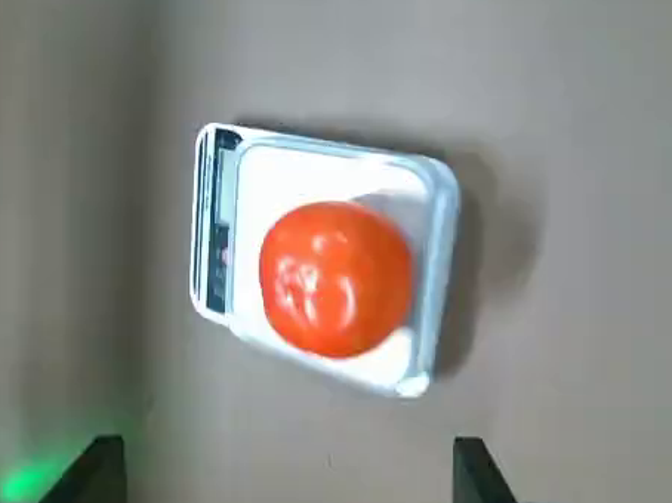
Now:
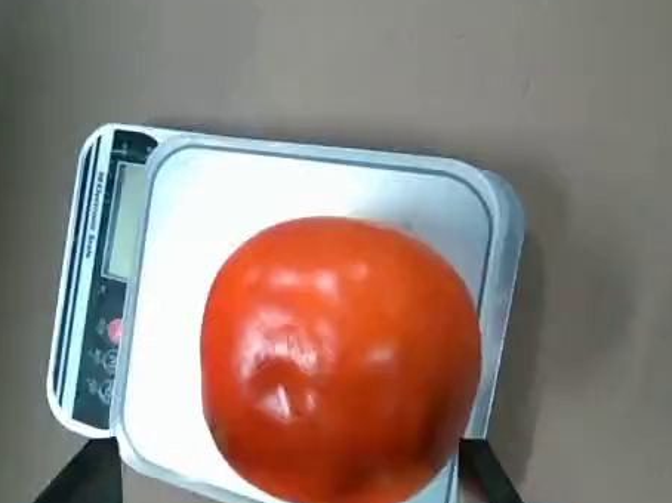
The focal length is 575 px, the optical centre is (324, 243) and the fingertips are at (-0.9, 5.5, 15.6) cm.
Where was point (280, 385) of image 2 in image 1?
[293, 296]
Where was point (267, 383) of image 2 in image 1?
[287, 296]
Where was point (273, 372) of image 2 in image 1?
[289, 290]
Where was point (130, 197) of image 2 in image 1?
[228, 173]
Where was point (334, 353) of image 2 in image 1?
[320, 281]
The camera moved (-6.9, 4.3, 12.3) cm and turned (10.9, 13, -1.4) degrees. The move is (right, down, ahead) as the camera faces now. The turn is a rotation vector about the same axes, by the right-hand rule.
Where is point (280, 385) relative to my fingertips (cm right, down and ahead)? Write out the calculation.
Same point in image 1: (293, 296)
Lens distortion: small
Without the rotation = (293, 296) rotated by (-10.9, -13, 1.4) degrees = (151, 412)
Disparity in x = 151 - 280 = -129 px
Pixels from centre = 151 - 324 = -173 px
Depth = (focal length * move right - pixels from centre * move ahead) / disparity = (575 * (-6.9) - (-173) * 12.3) / (-129) = (-3967.5 - (-2127.9)) / (-129) = -1839.6 / (-129) = 14.3 cm
Right of the camera = (x - centre x) * depth / focal length = (280 - 324) * 14.3 / 575 = -1.1 cm
Down from the camera = (y - centre y) * depth / focal length = (385 - 243) * 14.3 / 575 = 3.5 cm
From the fingertips = (right, down, depth) - fingertips = (-1.1, 3.5, 14.3) - (-0.9, 5.5, 15.6) = (-0.2, -2.0, -1.3) cm
Between the fingers? no
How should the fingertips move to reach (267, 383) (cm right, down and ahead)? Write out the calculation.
Same point in image 1: (287, 296)
Lens distortion: small
Without the rotation = (287, 296) rotated by (-10.9, -13, 1.4) degrees = (144, 412)
Disparity in x = 144 - 267 = -123 px
Pixels from centre = 144 - 324 = -180 px
Depth = (focal length * move right - pixels from centre * move ahead) / disparity = (575 * (-6.9) - (-180) * 12.3) / (-123) = (-3967.5 - (-2214)) / (-123) = -1753.5 / (-123) = 14.3 cm
Right of the camera = (x - centre x) * depth / focal length = (267 - 324) * 14.3 / 575 = -1.4 cm
Down from the camera = (y - centre y) * depth / focal length = (383 - 243) * 14.3 / 575 = 3.5 cm
From the fingertips = (right, down, depth) - fingertips = (-1.4, 3.5, 14.3) - (-0.9, 5.5, 15.6) = (-0.5, -2.0, -1.3) cm
Between the fingers? no
